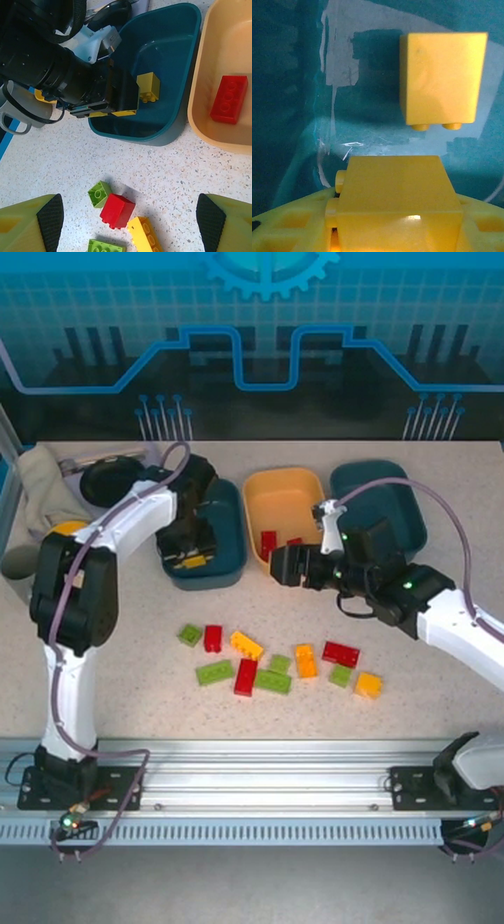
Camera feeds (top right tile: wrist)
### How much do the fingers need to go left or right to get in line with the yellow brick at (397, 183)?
0.002 m right

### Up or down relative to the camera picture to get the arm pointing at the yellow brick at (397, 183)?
up

